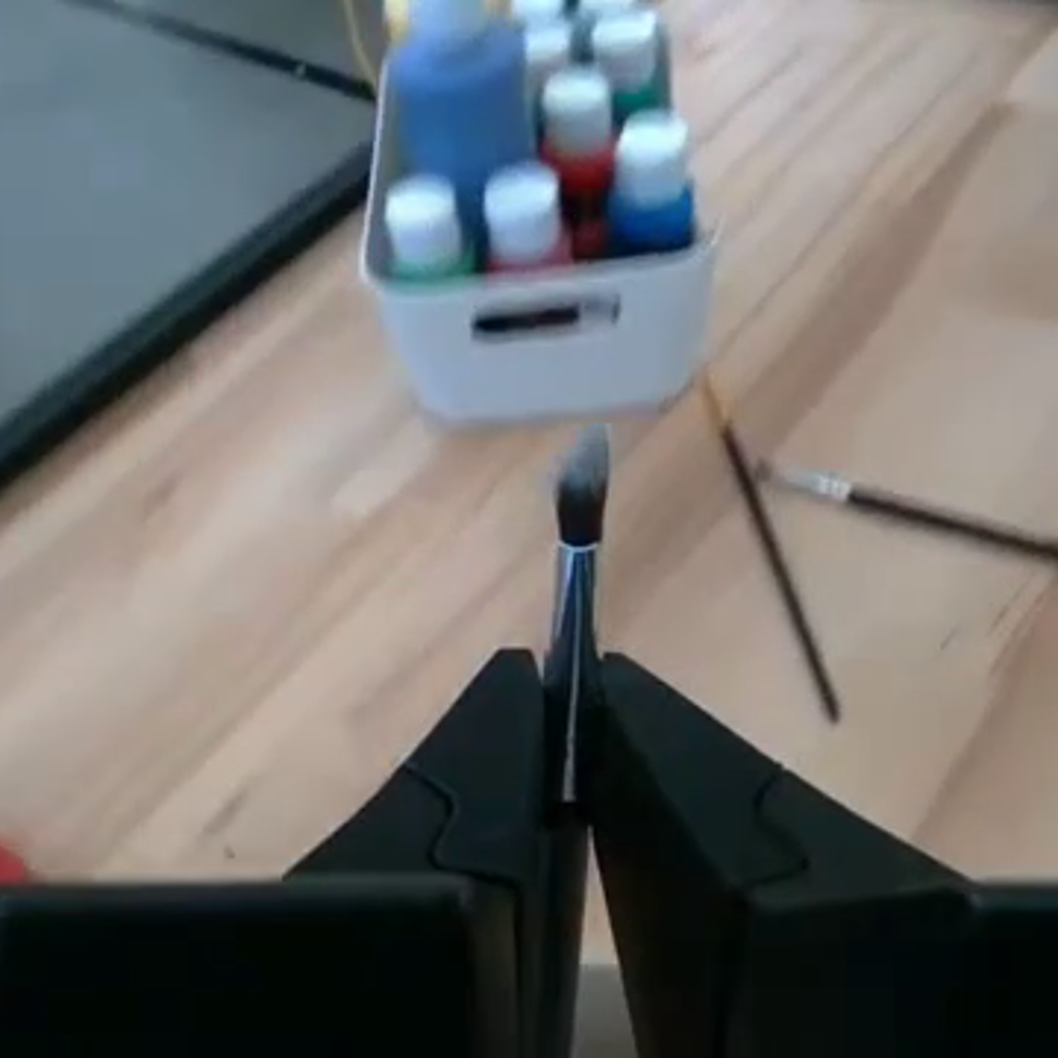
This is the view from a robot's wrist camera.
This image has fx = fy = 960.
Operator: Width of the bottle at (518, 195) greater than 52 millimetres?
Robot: No
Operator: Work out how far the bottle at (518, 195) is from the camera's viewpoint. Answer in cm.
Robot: 34.4 centimetres
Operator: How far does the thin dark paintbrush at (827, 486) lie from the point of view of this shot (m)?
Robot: 0.372 metres
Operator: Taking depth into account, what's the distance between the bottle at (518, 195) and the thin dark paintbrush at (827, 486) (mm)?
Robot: 163 millimetres
